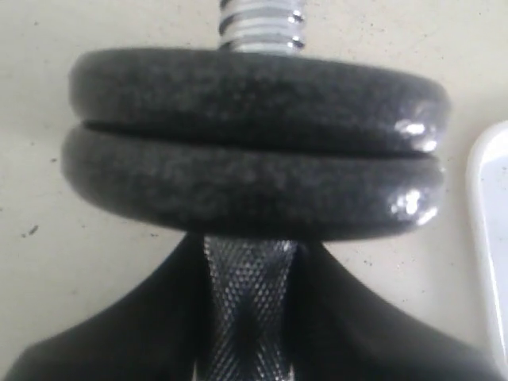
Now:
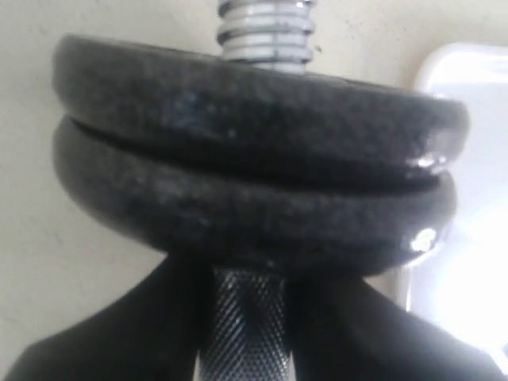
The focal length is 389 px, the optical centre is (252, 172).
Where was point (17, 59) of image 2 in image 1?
[140, 256]
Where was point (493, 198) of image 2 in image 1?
out of view
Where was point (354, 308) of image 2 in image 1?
on the gripper
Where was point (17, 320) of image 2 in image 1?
out of view
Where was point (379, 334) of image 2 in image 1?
on the gripper
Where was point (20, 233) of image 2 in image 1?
out of view
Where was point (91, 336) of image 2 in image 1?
on the gripper
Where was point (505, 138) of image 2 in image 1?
out of view
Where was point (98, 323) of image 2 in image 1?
on the gripper
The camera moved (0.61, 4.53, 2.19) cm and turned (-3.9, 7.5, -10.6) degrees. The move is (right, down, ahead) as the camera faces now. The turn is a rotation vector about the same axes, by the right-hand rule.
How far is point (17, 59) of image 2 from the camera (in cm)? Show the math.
In image 1: (140, 256)
Lens distortion: small
With the camera's turn undone = (140, 256) rotated by (3.9, -7.5, 10.6) degrees = (72, 205)
Disparity in y = 205 − 59 = 146 px
Pixels from centre = 205 − 172 = 33 px
Depth = (focal length × move down − pixels from centre × move ahead) ÷ disparity = (389 × 4.53 − 33 × 2.19) ÷ 146 = (1762.17 − 72.27) ÷ 146 = 1689.9 ÷ 146 = 11.6 cm
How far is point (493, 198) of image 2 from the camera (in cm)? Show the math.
In image 1: out of view, so can't triangulate
Depth by eye ≈ 25.5 cm
